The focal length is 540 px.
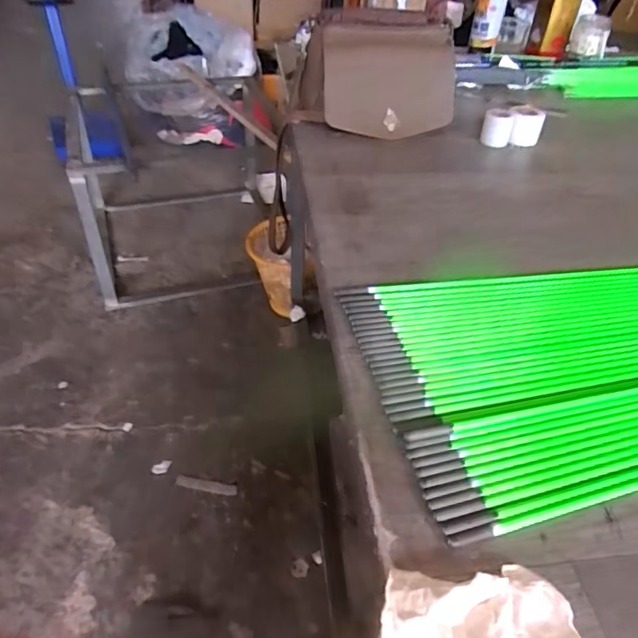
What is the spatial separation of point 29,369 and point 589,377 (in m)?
1.469

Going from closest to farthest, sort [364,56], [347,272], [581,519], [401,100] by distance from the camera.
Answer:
[581,519], [347,272], [364,56], [401,100]

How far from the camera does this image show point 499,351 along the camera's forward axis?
0.525 metres

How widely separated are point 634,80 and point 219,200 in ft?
4.994

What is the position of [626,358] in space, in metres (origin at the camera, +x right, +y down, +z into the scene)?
(0.306, 0.040, 0.529)

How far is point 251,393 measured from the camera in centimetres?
150.7

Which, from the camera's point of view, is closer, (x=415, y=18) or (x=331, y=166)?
(x=331, y=166)

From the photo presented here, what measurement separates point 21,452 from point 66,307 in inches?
22.89

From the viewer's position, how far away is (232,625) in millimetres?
1044

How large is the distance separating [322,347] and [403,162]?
0.841 meters

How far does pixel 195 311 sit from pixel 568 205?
1195 mm

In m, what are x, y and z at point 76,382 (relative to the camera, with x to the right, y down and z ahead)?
(-0.667, 0.175, 1.475)

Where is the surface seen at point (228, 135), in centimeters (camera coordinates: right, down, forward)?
(-41.0, -83.1, 244.0)

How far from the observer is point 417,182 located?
822 millimetres

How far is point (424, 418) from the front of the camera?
461mm

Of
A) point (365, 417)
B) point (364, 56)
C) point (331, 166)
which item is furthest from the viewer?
point (364, 56)

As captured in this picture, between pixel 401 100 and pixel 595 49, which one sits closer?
pixel 401 100

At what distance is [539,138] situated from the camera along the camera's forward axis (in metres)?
0.974

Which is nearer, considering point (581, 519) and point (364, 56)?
point (581, 519)

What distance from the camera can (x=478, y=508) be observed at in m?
0.400

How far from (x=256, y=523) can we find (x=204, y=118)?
71.24 inches

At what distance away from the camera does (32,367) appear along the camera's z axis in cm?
151.3

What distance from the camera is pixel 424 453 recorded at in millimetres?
433
